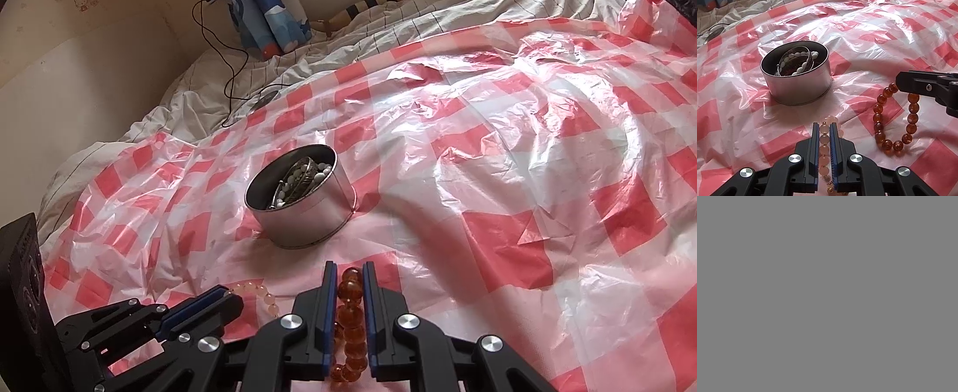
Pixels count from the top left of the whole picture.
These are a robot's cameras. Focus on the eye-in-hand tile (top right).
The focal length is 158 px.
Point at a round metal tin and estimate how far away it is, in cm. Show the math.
Location: (797, 85)
Endpoints: (765, 80), (829, 66)
Apparent size = √((829 − 765)² + (80 − 66)²) = 66 px
True size ≈ 8.6 cm
Depth = focal length × true size / apparent size = 158 × 8.6 / 66 = 20.6 cm
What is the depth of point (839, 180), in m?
0.068
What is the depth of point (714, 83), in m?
0.240
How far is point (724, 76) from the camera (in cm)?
25.3
